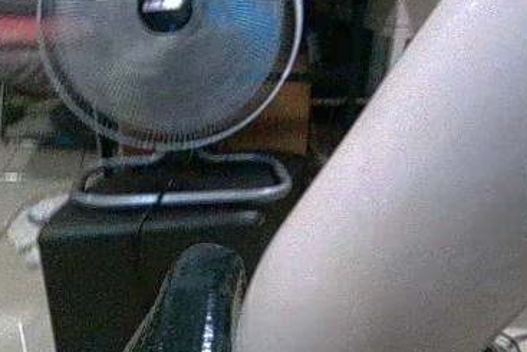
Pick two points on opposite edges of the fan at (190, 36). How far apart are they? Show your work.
Physical size ~ 41.7 cm
Opposite edges: (48, 69), (301, 11)
Size in the image = sqrt((301 - 48)**2 + (69 - 11)**2) = 260 px
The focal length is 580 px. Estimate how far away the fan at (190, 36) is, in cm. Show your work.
Distance from the camera = focal length * physical size / size in the image = 580 * 41.7 / 260 = 93.0 cm
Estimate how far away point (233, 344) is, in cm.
6.5
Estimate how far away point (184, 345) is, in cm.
6.2
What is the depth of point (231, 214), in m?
0.95
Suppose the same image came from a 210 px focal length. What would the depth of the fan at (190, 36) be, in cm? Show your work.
Distance from the camera = focal length * physical size / size in the image = 210 * 41.7 / 260 = 33.7 cm
